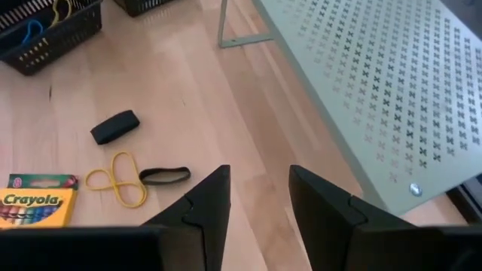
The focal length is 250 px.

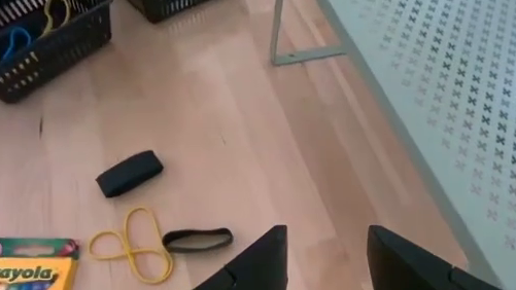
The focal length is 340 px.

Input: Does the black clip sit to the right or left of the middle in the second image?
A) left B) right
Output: A
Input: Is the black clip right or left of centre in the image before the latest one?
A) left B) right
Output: A
